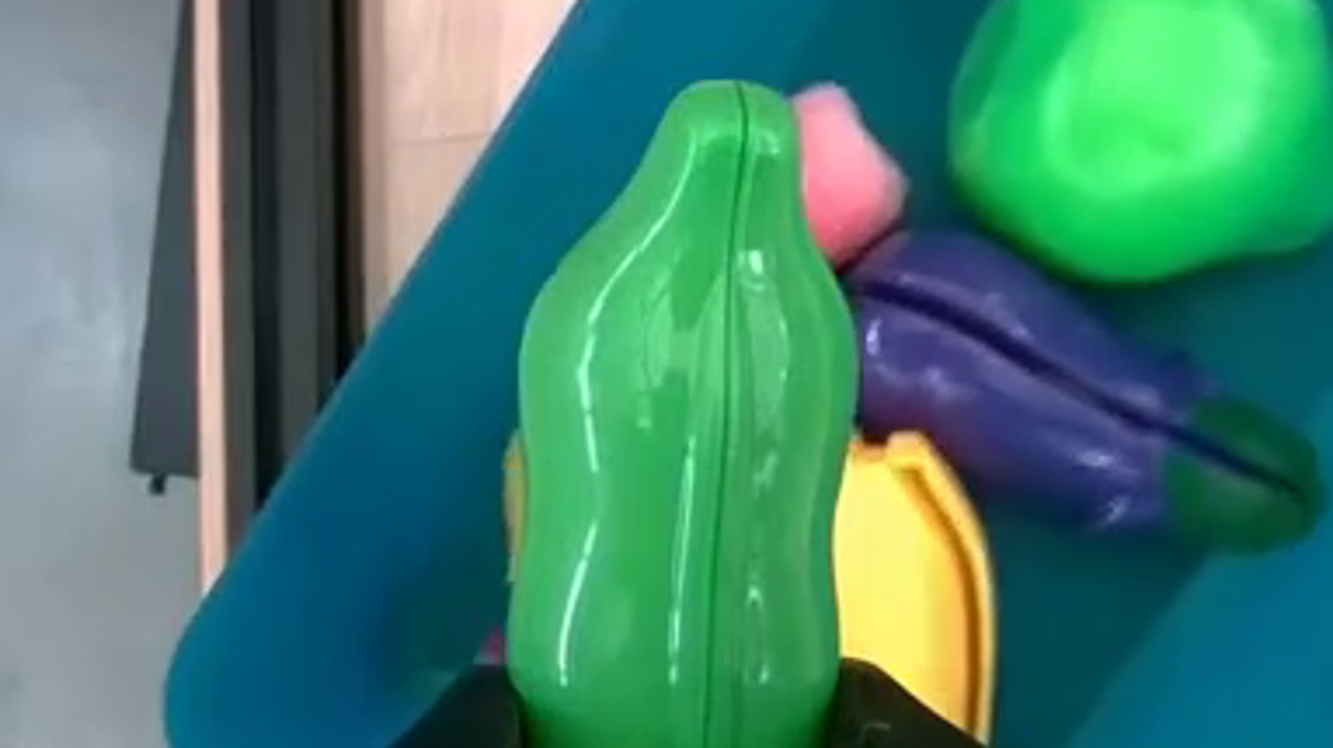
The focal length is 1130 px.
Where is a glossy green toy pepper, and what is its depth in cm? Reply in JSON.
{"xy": [683, 356], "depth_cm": 8.9}
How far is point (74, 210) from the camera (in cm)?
118.8
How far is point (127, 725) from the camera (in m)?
1.186
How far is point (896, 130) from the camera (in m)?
0.186
